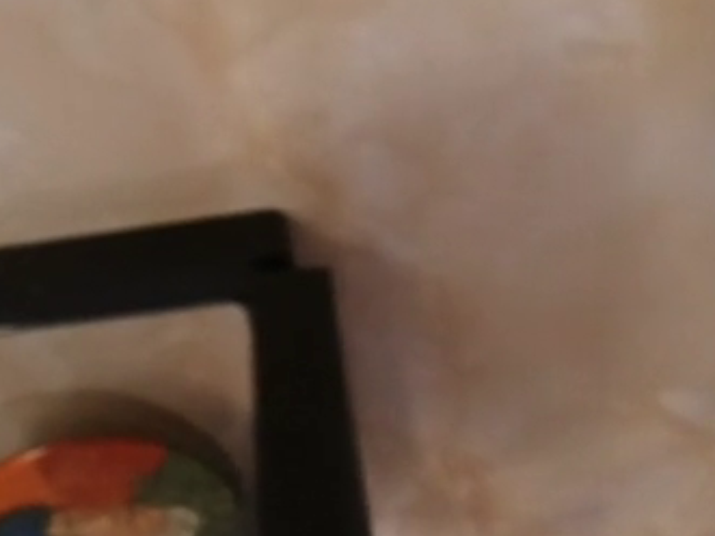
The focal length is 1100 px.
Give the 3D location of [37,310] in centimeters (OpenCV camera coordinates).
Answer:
(-4.1, 0.6, 14.0)

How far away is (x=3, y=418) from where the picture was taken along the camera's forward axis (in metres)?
0.154

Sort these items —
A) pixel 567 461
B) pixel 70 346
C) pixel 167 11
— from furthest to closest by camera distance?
pixel 567 461 > pixel 70 346 > pixel 167 11

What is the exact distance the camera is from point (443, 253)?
153 millimetres

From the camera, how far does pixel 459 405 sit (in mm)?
177

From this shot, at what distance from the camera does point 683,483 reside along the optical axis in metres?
0.201

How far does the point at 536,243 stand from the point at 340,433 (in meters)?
0.050

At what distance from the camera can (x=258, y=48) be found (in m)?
0.127

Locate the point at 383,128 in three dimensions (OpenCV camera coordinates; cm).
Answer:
(0.3, -1.7, 13.7)

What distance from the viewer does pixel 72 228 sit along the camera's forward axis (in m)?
0.144

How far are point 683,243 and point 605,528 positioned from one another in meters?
0.075

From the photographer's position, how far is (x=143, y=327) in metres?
0.149

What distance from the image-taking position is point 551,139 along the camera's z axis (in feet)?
0.461

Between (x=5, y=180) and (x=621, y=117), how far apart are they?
0.262ft

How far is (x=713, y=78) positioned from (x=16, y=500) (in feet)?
0.379

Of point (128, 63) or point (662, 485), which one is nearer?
point (128, 63)
